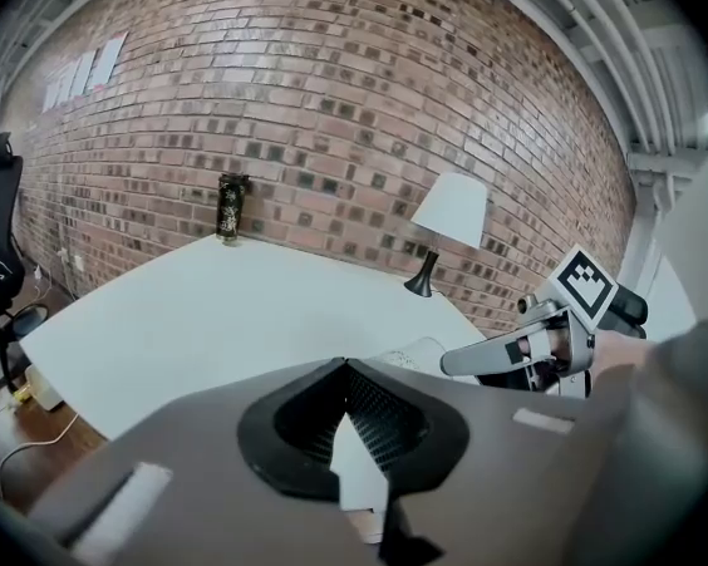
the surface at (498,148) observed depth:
21.2 inches
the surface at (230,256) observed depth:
16.6 inches
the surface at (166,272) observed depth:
10.6 inches
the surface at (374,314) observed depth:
15.9 inches
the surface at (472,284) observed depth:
30.5 inches
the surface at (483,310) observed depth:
33.7 inches
